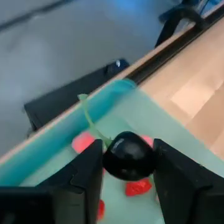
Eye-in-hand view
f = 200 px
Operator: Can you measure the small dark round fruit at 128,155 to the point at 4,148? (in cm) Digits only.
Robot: 115.6
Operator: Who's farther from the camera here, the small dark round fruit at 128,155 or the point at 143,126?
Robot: point at 143,126
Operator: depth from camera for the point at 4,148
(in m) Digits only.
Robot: 1.073
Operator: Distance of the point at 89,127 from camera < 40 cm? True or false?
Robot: true
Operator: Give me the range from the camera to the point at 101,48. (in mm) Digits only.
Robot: 1647
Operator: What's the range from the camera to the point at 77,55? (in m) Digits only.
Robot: 1.557
